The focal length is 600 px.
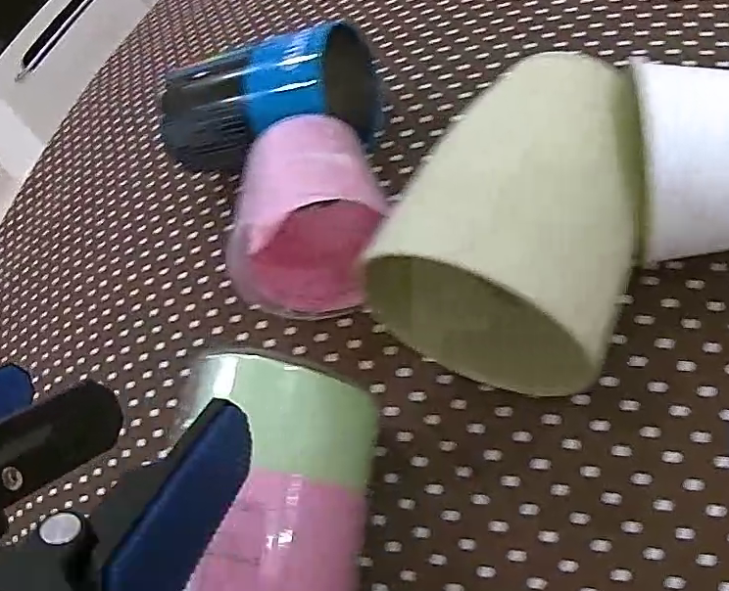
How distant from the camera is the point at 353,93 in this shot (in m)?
0.287

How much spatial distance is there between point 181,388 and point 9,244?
0.901 feet

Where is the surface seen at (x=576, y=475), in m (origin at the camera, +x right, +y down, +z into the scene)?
(0.067, 0.061, 0.185)

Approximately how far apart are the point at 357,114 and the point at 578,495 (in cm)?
20.3

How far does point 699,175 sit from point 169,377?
0.248m

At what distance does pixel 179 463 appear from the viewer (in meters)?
0.098

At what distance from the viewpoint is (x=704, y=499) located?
161 millimetres

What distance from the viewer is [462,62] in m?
0.308

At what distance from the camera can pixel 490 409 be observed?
0.692 feet

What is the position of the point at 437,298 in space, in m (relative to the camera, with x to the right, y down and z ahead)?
(0.026, 0.001, 0.217)

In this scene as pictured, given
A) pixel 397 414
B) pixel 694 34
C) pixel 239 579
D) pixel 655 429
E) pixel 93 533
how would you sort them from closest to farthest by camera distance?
pixel 93 533, pixel 239 579, pixel 655 429, pixel 397 414, pixel 694 34

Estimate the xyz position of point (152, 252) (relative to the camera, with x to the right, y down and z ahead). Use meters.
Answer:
(-0.126, -0.022, 0.342)

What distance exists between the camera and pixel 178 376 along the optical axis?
0.285 metres

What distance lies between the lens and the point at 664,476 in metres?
0.171

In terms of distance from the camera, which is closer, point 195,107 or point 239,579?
point 239,579

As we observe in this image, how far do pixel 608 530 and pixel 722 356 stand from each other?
0.234ft

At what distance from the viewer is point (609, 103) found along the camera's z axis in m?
0.177

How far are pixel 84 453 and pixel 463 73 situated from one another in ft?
0.848

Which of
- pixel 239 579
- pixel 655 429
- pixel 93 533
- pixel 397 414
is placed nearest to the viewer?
pixel 93 533

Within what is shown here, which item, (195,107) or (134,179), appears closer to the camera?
(195,107)

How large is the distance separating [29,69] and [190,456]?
4.209 feet

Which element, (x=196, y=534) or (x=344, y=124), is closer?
(x=196, y=534)

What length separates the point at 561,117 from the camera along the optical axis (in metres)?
0.174
